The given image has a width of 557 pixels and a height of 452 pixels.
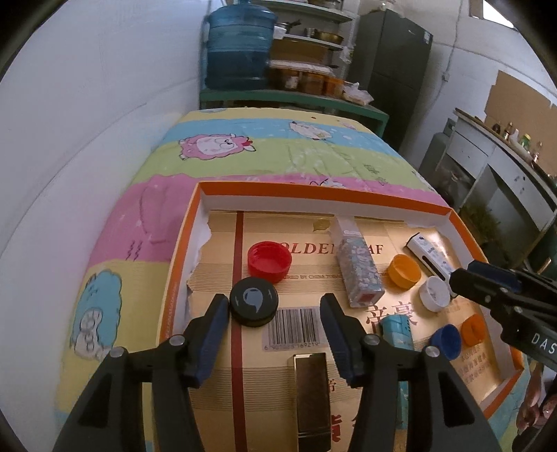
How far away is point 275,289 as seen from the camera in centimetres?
14.0

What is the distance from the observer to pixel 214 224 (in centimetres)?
17.6

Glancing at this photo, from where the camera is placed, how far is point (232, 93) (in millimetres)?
683

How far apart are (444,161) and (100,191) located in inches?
63.68

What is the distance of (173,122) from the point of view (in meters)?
0.404

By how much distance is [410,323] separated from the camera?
0.424 feet

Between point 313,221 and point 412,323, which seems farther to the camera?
point 313,221

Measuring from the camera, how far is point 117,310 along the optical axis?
4.36 inches

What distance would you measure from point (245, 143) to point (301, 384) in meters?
0.320

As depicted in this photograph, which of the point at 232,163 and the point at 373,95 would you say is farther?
the point at 373,95

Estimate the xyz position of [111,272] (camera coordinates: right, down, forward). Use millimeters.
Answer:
(-134, 34, 131)

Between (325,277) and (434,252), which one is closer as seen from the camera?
(325,277)

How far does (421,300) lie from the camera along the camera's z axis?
0.144 m

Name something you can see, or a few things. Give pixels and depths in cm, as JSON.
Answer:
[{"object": "red cap", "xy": [270, 261], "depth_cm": 15.2}, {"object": "striped cartoon quilt", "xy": [244, 146], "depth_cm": 31.0}, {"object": "speckled box", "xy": [359, 268], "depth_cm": 13.7}, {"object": "teal box", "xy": [397, 329], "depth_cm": 11.3}, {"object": "black cap", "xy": [254, 302], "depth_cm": 11.9}, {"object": "orange-rimmed tray", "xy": [313, 192], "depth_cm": 18.9}]

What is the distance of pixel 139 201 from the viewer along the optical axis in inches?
7.68

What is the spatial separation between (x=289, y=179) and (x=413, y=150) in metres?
2.219

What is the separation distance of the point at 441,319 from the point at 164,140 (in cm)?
45.3

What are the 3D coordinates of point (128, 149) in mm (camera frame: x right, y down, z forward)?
(-199, -107, 222)
